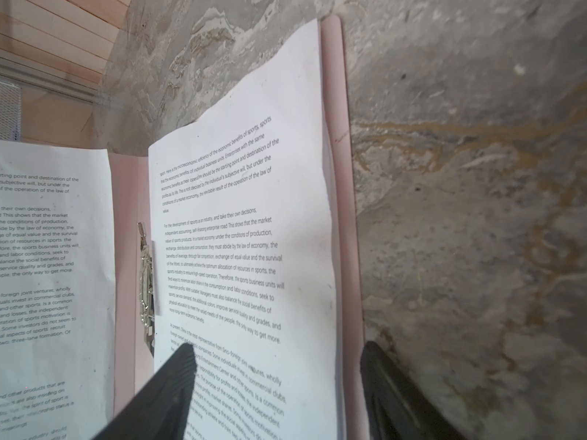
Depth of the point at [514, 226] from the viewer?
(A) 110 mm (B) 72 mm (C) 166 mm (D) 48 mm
B

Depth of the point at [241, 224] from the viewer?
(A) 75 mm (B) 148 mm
B

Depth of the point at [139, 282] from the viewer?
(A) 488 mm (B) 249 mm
B

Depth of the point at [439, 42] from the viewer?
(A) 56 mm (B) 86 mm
B

